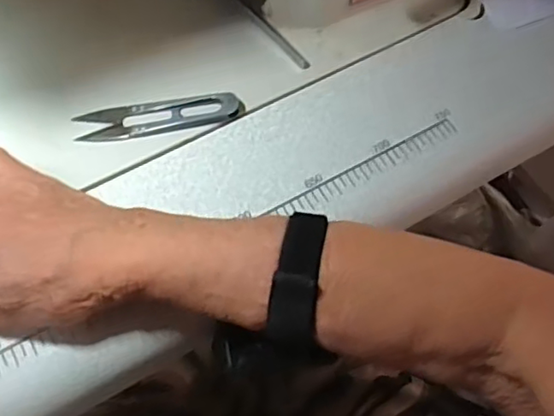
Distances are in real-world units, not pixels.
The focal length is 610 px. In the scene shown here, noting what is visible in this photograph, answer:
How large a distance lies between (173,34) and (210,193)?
0.415ft

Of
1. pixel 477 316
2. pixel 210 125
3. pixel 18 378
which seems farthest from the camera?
pixel 210 125

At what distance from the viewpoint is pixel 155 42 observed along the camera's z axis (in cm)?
42.4

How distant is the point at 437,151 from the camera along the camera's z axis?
15.09 inches

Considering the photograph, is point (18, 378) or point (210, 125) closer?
point (18, 378)

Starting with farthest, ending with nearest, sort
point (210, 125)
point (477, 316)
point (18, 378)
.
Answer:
point (210, 125) → point (18, 378) → point (477, 316)

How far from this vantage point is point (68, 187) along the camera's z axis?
350 millimetres

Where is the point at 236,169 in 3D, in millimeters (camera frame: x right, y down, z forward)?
(-25, -24, 377)

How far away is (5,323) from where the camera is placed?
316mm

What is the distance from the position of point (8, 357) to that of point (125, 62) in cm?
20.1

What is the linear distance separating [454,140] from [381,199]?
6.4cm

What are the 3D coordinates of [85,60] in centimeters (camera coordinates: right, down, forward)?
(-12.7, -9.8, 41.7)

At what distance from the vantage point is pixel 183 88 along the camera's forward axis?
0.41 metres

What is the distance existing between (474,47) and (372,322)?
22.2cm

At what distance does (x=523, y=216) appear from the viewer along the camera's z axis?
3.169 ft

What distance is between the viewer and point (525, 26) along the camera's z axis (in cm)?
41.5

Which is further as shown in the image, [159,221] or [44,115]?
[44,115]

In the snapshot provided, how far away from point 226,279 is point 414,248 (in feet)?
0.33

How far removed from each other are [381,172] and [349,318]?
0.11 metres

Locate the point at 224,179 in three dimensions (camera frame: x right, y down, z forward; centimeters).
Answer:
(-3.2, -1.7, 37.5)

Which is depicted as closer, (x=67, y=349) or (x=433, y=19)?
(x=67, y=349)

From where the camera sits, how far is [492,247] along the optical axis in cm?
96.7

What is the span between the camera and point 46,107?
0.40 meters
